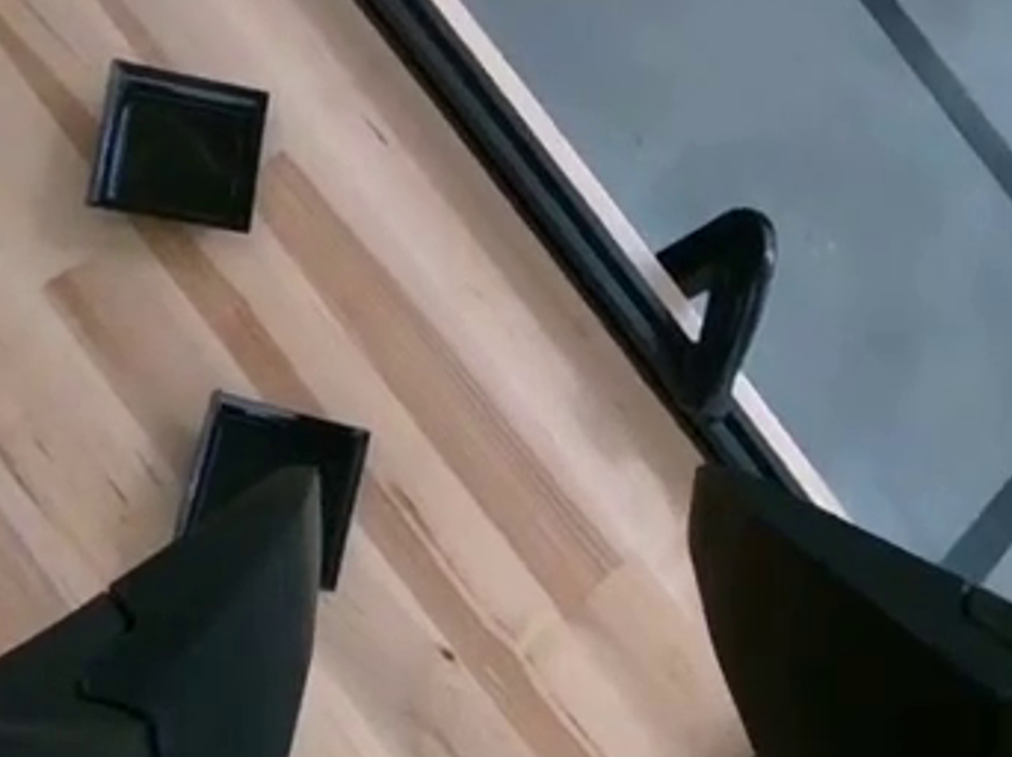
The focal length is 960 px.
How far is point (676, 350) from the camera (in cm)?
42.1
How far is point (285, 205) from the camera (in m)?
0.400
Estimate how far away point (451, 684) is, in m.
0.376
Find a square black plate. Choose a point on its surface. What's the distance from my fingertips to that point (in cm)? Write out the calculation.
Where the fingertips would meet: pixel (522, 500), depth: about 10.9 cm
Square black plate: pixel (184, 125), depth: about 38.3 cm
Ahead = object depth - fingertip depth = 38.3 - 10.9 = 27.4 cm
Right of the fingertips: about -10.9 cm
Down from the fingertips: about -10.3 cm
Total distance = sqrt(ahead^2 + right^2 + down^2) = sqrt(27.4^2 + (-10.9)^2 + (-10.3)^2) = 31.2 cm
